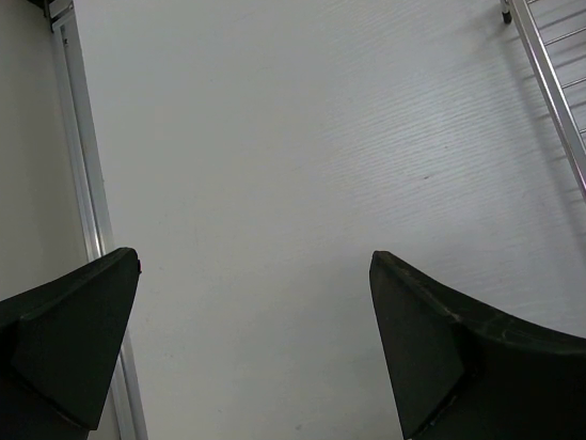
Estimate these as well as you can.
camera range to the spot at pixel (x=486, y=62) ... 31 cm
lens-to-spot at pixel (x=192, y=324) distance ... 38 cm
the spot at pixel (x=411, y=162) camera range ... 32 cm
